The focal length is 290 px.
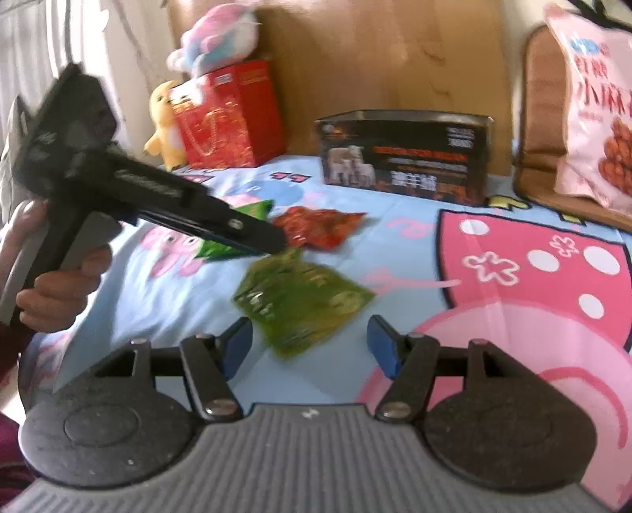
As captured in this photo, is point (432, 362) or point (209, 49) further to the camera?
point (209, 49)

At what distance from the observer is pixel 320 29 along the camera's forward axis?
1.243 ft

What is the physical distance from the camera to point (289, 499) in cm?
3.4

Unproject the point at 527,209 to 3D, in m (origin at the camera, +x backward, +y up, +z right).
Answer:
(-0.235, 0.047, 0.217)

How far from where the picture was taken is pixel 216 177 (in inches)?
18.89

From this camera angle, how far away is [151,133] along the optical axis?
2.383ft

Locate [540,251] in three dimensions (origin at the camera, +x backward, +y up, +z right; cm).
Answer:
(-18.1, 0.4, 18.2)

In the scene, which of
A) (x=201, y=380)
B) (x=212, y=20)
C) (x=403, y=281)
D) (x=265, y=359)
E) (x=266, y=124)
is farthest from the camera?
(x=266, y=124)

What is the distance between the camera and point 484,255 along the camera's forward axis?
0.194 metres

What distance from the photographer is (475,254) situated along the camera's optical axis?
0.196m

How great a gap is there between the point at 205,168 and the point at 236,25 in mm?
300

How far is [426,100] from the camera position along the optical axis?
0.371 meters

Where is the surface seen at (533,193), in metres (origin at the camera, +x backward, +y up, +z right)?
(-0.253, 0.069, 0.246)

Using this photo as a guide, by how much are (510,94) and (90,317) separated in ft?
1.839

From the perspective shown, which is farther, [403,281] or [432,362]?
[403,281]

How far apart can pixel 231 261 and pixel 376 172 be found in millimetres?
181

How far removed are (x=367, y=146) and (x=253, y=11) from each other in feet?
1.236

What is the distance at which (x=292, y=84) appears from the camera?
477mm

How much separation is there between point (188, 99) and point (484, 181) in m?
0.518

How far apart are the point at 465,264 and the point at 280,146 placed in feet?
1.474

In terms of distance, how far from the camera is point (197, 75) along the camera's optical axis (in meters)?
0.399

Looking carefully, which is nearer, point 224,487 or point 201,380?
point 224,487

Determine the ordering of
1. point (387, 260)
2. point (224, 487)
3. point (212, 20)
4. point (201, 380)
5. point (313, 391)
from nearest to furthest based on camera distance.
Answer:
1. point (224, 487)
2. point (201, 380)
3. point (313, 391)
4. point (387, 260)
5. point (212, 20)
